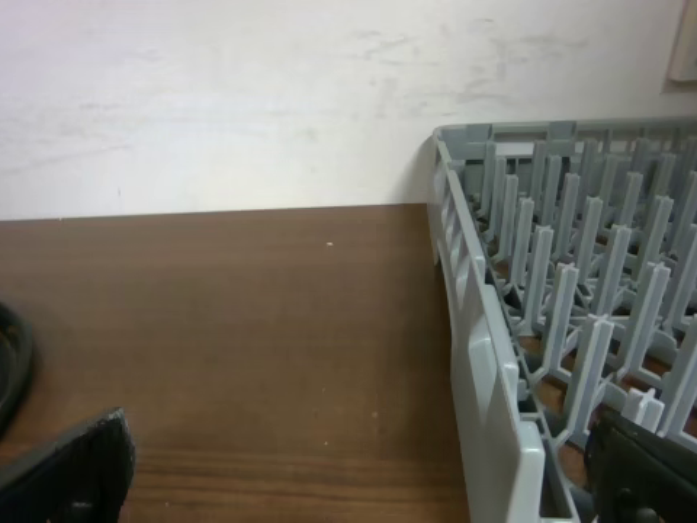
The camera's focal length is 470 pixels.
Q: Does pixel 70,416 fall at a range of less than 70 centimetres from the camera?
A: Yes
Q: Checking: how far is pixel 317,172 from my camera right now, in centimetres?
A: 59.8 centimetres or so.
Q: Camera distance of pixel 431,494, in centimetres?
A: I'd say 26.0 centimetres.
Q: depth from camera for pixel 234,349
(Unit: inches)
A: Estimated at 15.0 inches.
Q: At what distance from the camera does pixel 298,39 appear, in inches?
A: Around 20.7 inches.
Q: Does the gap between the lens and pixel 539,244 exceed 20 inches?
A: No
